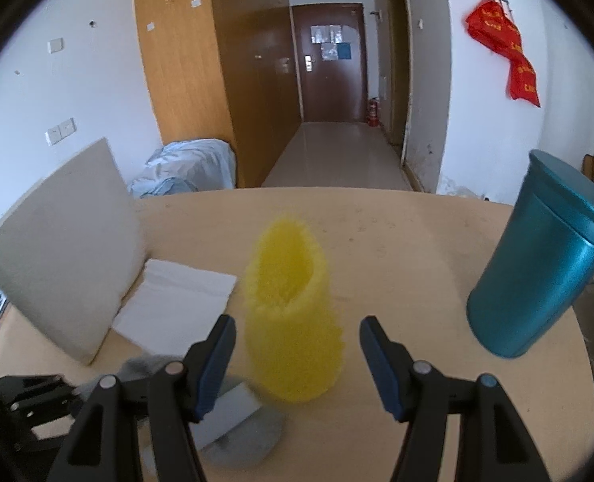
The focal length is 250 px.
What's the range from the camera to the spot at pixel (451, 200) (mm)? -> Depth: 306 millimeters.
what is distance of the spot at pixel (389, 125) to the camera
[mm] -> Somewhere near 2552 millimeters.
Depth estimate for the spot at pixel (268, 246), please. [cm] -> I'd say 9.0 centimeters.
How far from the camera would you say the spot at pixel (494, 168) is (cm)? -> The camera is 109.4 centimeters from the spot at pixel (494, 168).
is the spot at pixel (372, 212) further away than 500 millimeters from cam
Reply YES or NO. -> NO
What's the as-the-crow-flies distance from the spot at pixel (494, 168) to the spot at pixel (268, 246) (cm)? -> 165.0 centimeters
